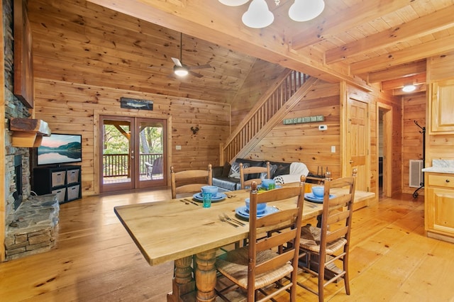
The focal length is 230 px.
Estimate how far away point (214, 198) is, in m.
1.968
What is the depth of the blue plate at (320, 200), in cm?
197.6
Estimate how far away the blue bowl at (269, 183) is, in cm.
222.1
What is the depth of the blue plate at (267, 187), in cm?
243.4
